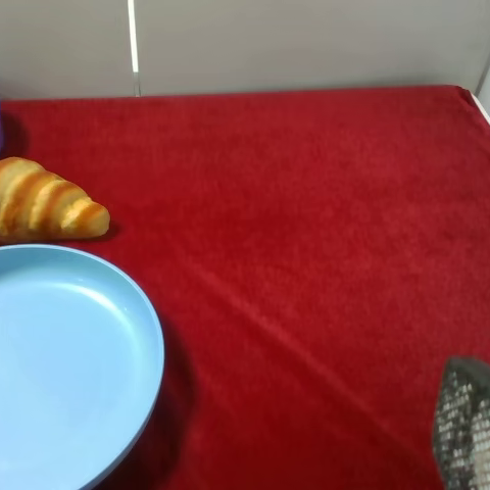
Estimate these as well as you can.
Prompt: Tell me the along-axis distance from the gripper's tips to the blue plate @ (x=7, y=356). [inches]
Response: 10.5 in in the pointing direction.

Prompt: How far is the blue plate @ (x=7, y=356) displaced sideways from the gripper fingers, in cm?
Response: Should be 11.4 cm left.

